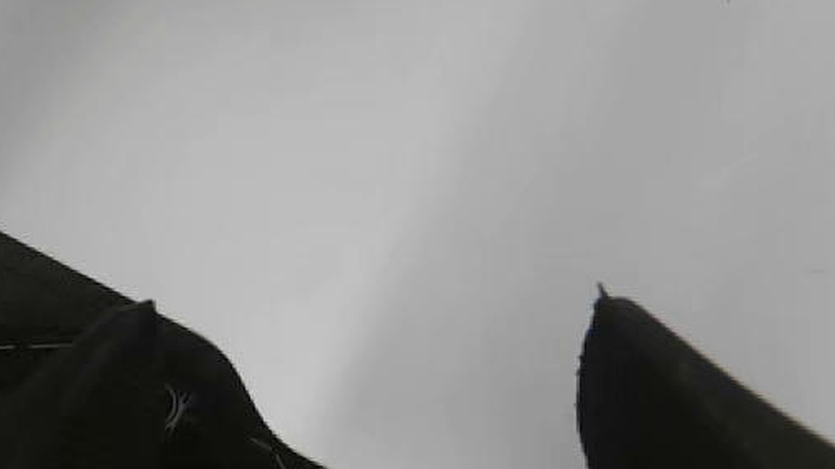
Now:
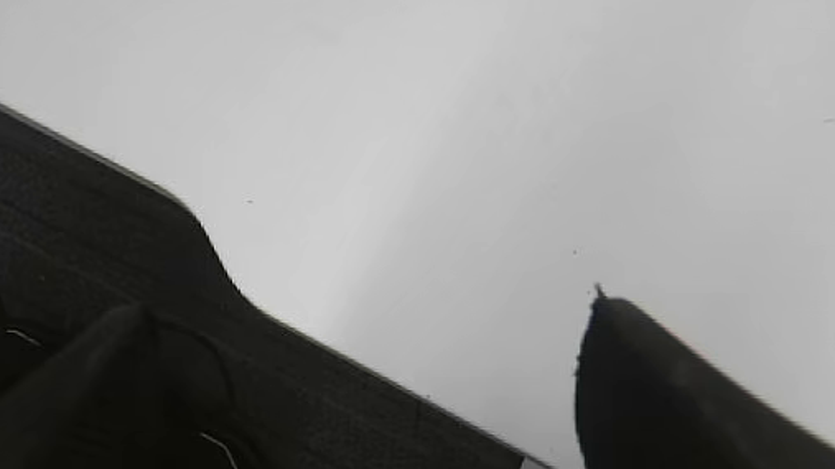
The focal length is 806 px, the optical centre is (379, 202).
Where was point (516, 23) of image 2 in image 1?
[511, 174]
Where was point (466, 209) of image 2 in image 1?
[468, 354]
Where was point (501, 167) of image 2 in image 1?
[499, 313]
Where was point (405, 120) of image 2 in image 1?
[411, 271]
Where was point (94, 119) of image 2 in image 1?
[135, 277]
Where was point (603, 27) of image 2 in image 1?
[592, 175]
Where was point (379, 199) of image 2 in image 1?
[389, 346]
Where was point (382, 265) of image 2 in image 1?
[393, 408]
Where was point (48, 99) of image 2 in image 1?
[94, 259]
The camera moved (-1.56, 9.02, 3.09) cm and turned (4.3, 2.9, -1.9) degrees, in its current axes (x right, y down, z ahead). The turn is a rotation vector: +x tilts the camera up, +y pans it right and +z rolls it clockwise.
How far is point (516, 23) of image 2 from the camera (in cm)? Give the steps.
Same point in image 1: (511, 174)
Lens distortion: small
Without the rotation = (511, 174) rotated by (-4.3, -2.9, 1.9) degrees = (469, 238)
Parallax in y = 238 - 23 = 215 px
Pixels from centre = 238 - 202 = 36 px
Depth = (focal length × move down - pixels from centre × move ahead) / parallax = (806 × 9.02 - 36 × 3.09) / 215 = (7270.12 - 111.24) / 215 = 7158.88 / 215 = 33.3 cm
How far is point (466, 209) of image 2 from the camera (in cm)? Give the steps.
Same point in image 1: (468, 354)
Lens distortion: small
Without the rotation = (468, 354) rotated by (-4.3, -2.9, 1.9) degrees = (422, 419)
Parallax in y = 419 - 209 = 210 px
Pixels from centre = 419 - 202 = 217 px
Depth = (focal length × move down - pixels from centre × move ahead) / parallax = (806 × 9.02 - 217 × 3.09) / 210 = (7270.12 - 670.53) / 210 = 6599.59 / 210 = 31.4 cm
